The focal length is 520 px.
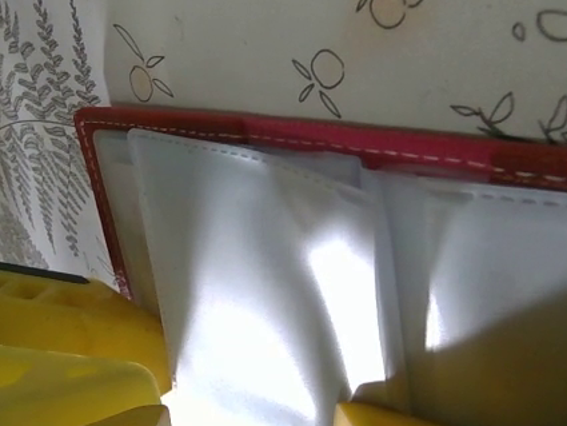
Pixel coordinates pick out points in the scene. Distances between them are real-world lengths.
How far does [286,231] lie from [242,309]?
24 millimetres

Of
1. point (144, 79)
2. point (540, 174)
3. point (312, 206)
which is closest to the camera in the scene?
point (540, 174)

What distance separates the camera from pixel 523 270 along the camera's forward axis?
65 mm

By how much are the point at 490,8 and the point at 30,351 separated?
97 millimetres

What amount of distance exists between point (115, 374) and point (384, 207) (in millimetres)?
61

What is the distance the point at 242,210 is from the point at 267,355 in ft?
0.103

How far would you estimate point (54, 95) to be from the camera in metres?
0.147

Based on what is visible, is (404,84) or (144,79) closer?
(404,84)

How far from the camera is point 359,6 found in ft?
0.226

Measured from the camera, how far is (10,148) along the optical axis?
19.4 centimetres

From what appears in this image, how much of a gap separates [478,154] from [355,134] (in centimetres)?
1.8

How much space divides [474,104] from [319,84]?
0.024 meters

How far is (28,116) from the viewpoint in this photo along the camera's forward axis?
16.7cm

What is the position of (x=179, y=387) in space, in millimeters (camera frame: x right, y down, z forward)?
(-27, 46, 134)

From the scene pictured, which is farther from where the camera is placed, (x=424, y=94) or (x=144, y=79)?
(x=144, y=79)

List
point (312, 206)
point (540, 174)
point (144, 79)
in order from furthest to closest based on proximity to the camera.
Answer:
point (144, 79), point (312, 206), point (540, 174)

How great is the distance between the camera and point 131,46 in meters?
0.110

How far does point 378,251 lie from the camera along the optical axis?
0.077 meters

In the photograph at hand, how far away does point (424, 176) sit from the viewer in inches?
2.75

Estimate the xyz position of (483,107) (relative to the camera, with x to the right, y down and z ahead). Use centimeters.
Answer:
(2.3, -1.2, 6.2)

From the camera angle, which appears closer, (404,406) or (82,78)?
(404,406)

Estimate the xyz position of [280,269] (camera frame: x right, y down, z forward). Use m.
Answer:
(-0.001, 0.010, 0.091)

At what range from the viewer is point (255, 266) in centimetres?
9.6
